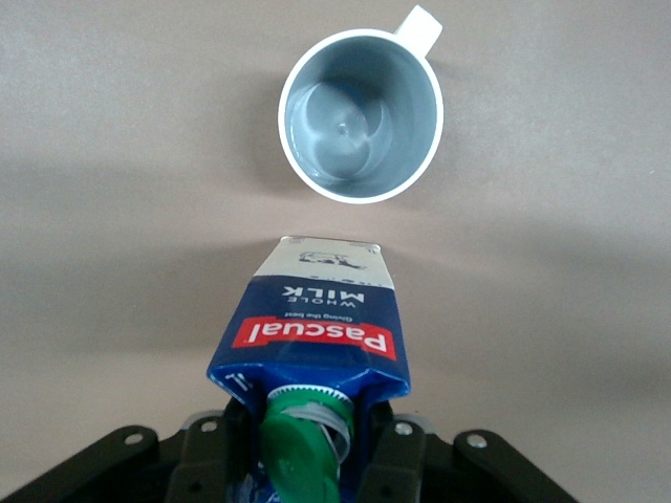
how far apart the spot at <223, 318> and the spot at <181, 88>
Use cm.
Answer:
Close to 16.9 cm.
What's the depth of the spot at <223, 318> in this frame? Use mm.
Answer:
Maybe 317 mm.
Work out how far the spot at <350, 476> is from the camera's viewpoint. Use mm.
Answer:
About 134 mm from the camera.
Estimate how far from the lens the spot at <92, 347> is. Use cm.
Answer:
Maybe 31.3 cm.
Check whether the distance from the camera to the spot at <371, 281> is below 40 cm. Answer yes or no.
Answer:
Yes.
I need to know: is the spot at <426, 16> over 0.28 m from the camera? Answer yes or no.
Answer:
No.
